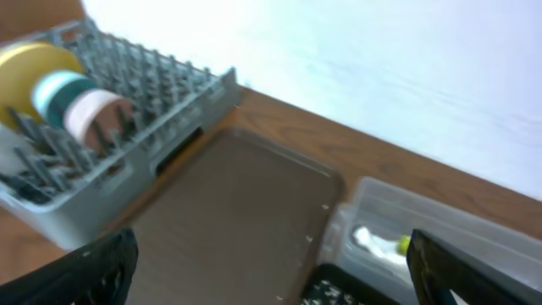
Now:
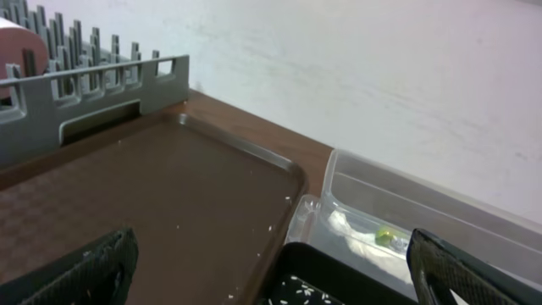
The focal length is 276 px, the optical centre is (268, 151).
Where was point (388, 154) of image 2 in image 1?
[431, 145]
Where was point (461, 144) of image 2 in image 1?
[511, 138]
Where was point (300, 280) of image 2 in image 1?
[329, 285]
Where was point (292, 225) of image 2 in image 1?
[328, 235]
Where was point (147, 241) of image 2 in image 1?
[224, 258]
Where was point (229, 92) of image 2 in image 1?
[276, 89]
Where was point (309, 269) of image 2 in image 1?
[336, 279]
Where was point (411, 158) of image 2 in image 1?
[454, 149]
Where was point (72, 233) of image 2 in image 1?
[178, 255]
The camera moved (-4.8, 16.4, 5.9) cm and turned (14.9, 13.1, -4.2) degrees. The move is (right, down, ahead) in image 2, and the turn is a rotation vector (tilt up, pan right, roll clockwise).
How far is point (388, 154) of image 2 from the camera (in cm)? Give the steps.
Same point in image 1: (431, 145)
Lens distortion: small
Without the rotation = (431, 145) rotated by (-14.9, -13.1, 4.2) degrees = (356, 224)
Disparity in y = 224 - 154 = 70 px
Pixels from centre = 224 - 151 = 73 px
Depth = (focal length * move down - pixels from centre * move ahead) / disparity = (276 * 16.4 - 73 * 5.9) / 70 = (4526.4 - 430.7) / 70 = 4095.7 / 70 = 58.5 cm
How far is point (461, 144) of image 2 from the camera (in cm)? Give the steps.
Same point in image 1: (511, 138)
Lens distortion: small
Without the rotation = (511, 138) rotated by (-14.9, -13.1, 4.2) degrees = (419, 221)
Disparity in y = 221 - 144 = 77 px
Pixels from centre = 221 - 151 = 70 px
Depth = (focal length * move down - pixels from centre * move ahead) / disparity = (276 * 16.4 - 70 * 5.9) / 77 = (4526.4 - 413) / 77 = 4113.4 / 77 = 53.4 cm
